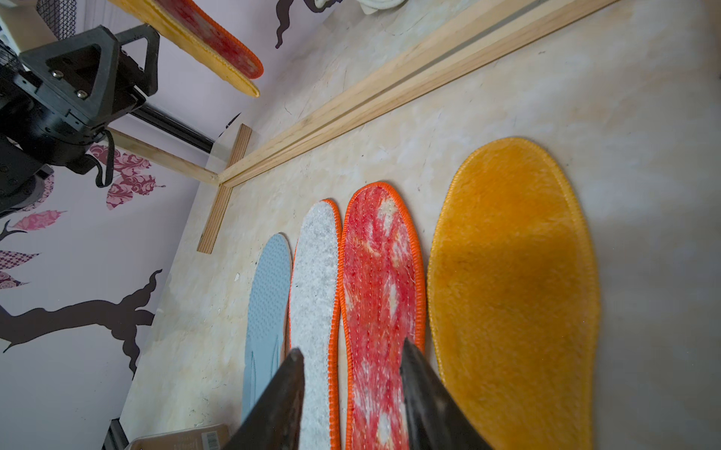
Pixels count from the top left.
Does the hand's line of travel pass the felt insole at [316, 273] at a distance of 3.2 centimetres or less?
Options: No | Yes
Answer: No
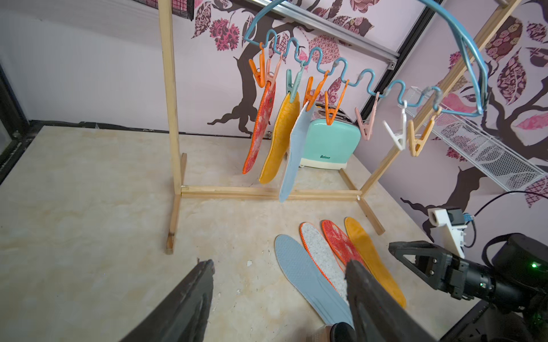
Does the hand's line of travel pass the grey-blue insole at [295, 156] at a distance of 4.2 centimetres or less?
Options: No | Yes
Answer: No
